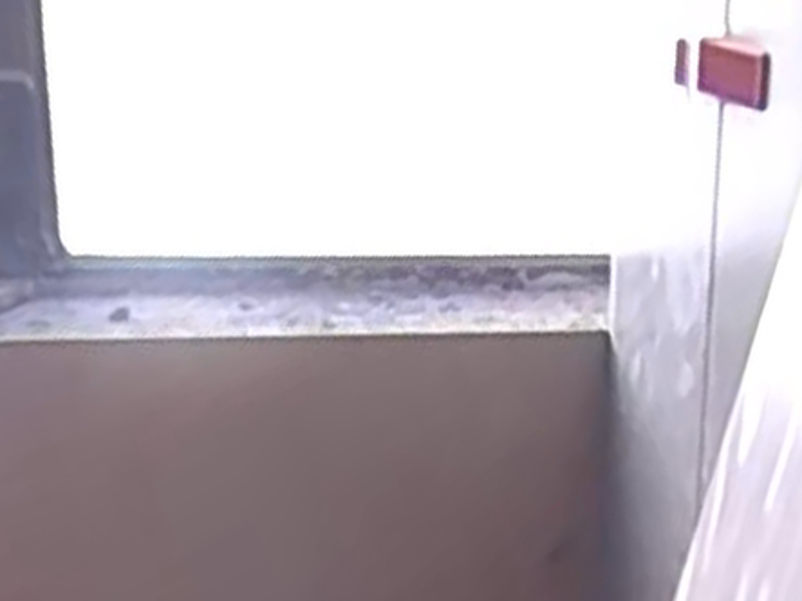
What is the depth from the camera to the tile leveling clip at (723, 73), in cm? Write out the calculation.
Edges: (674, 57), (770, 79)
True size parallel to the image plane ≈ 3.6 cm
Apparent size = √((770 - 674)² + (79 - 57)²) = 98 px
Focal length ≈ 1450 px
Distance = focal length × true size / apparent size = 1450 × 3.6 / 98 = 53.3 cm
